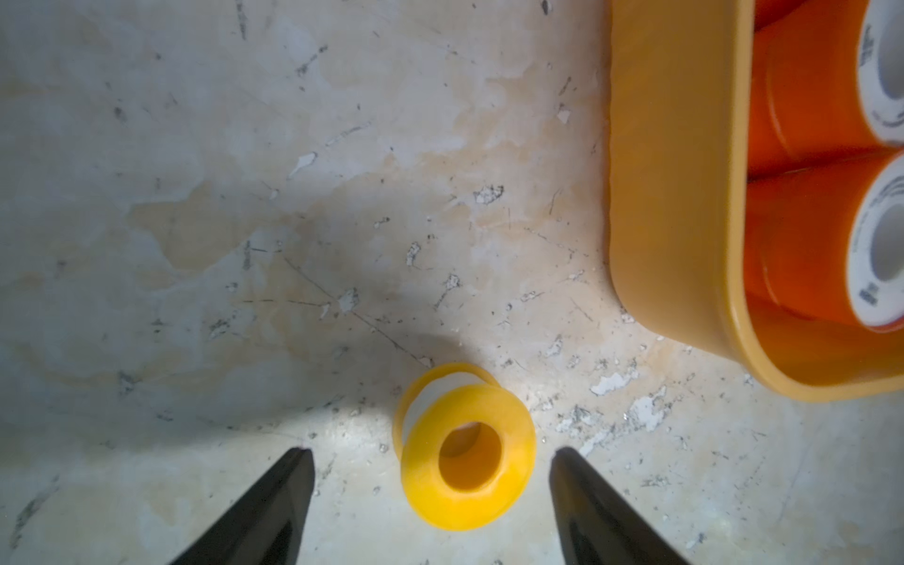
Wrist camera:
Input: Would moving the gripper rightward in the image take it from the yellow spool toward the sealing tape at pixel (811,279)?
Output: Yes.
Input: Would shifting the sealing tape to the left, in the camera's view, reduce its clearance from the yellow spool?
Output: Yes.
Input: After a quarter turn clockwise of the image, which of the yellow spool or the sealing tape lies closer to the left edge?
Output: The yellow spool.
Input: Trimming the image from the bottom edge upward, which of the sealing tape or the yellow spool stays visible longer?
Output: The sealing tape.
